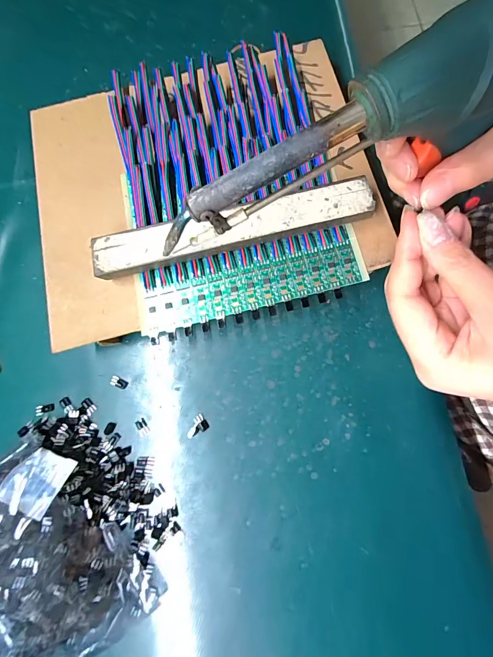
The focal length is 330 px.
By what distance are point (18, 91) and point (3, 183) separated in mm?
105

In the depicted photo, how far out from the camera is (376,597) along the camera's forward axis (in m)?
0.250

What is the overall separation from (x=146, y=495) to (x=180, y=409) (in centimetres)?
6.0

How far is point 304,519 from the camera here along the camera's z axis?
260 mm

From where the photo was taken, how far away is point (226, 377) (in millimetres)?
271

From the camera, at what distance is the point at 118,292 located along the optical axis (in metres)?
0.252

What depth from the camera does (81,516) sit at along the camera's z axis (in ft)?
0.886

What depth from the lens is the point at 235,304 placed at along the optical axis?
0.234 meters

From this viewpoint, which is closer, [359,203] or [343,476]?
[359,203]

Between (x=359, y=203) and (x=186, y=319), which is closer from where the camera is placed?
(x=359, y=203)

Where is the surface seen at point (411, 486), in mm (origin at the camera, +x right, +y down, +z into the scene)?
(120, 106, 248)

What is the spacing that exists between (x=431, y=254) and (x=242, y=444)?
0.191 m

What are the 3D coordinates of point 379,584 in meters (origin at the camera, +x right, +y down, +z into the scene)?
(0.092, 0.162, 0.250)

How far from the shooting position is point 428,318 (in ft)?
0.521

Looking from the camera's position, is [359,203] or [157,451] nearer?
[359,203]

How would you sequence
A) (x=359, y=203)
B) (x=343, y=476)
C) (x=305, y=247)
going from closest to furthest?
1. (x=359, y=203)
2. (x=305, y=247)
3. (x=343, y=476)

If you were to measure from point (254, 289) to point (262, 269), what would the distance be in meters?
0.016

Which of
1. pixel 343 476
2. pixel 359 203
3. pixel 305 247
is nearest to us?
pixel 359 203

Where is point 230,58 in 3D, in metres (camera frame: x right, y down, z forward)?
(-0.015, -0.240, 0.244)

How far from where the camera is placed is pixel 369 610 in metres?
0.250

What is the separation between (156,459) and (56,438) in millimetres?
75

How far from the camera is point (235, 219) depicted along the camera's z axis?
15.1 centimetres

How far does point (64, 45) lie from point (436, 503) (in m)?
0.530
